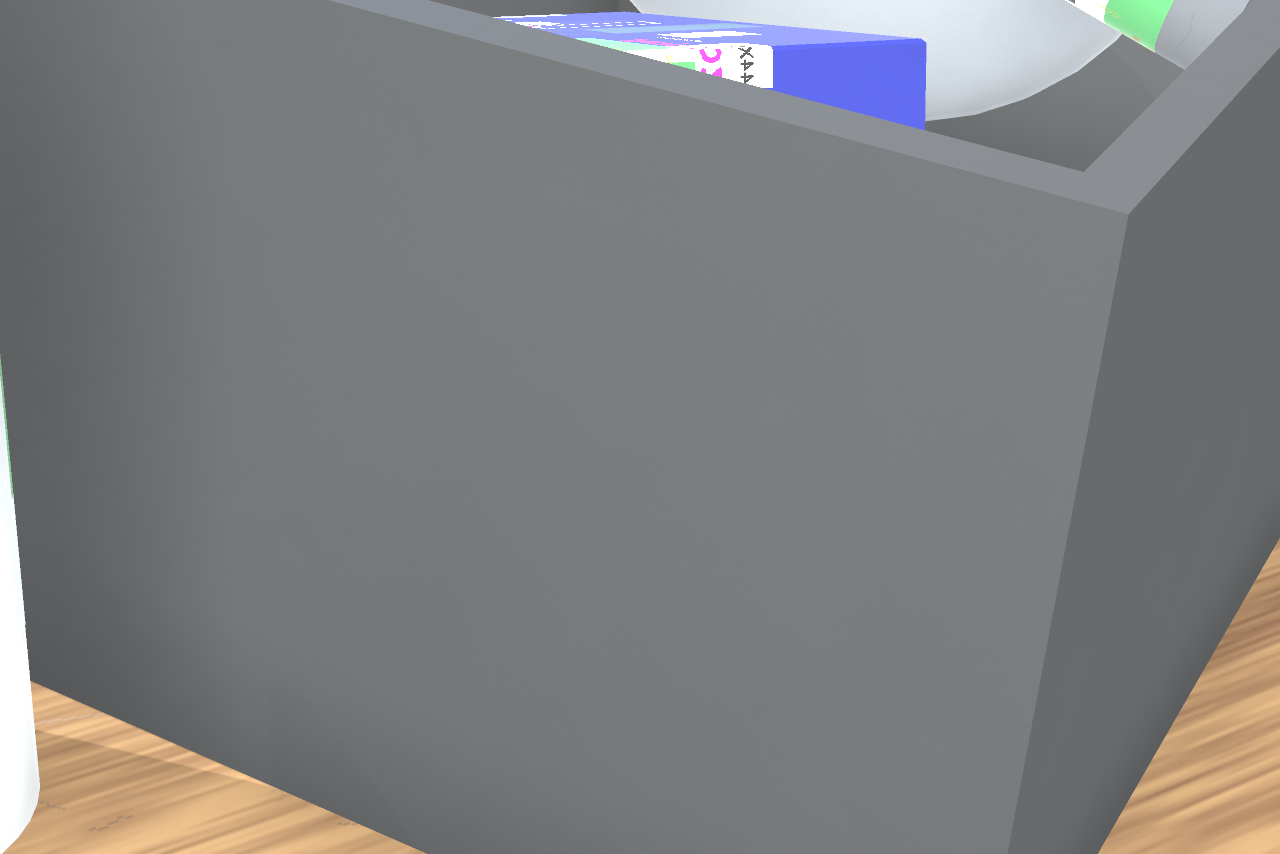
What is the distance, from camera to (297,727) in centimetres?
44.6

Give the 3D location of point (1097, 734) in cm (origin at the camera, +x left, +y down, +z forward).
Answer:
(-8.4, 5.6, 41.4)

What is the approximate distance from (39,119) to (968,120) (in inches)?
16.18

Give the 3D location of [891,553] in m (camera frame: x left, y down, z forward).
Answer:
(-0.040, 0.020, 0.357)

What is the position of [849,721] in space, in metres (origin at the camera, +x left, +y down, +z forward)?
(-0.035, 0.049, 0.376)

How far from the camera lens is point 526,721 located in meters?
0.414

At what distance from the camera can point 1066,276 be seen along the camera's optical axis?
0.322 m

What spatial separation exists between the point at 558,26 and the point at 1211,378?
0.539 ft

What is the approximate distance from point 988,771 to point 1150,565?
0.213ft

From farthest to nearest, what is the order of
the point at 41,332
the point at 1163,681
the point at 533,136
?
the point at 1163,681 > the point at 41,332 > the point at 533,136

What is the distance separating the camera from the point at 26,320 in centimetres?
43.4

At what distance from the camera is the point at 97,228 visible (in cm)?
41.3

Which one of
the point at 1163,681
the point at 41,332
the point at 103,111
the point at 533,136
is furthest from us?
the point at 1163,681

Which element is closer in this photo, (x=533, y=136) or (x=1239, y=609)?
(x=533, y=136)

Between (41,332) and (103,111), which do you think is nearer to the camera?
(103,111)

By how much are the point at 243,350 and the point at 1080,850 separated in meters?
0.185

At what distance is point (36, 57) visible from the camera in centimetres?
40.2

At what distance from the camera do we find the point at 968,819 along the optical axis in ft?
1.223

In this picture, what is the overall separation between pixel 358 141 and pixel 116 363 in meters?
0.082

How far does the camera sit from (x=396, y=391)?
39.4cm

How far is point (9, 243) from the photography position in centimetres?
42.7

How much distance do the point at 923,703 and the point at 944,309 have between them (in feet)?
0.231

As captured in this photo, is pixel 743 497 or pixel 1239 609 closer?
pixel 743 497
